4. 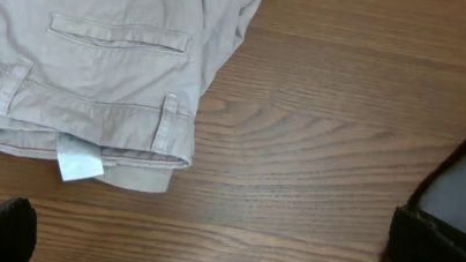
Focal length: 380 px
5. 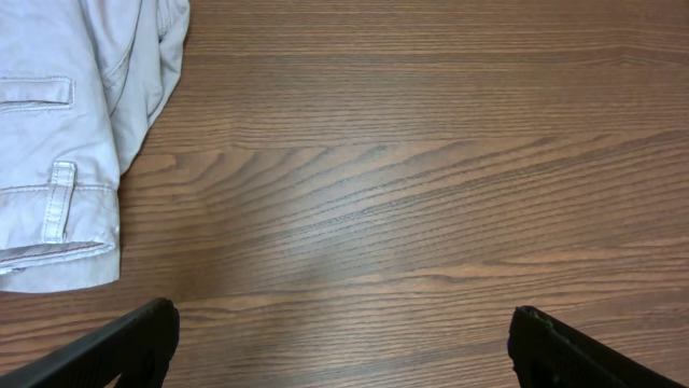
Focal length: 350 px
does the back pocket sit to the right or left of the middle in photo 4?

left

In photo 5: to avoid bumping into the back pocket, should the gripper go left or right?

right

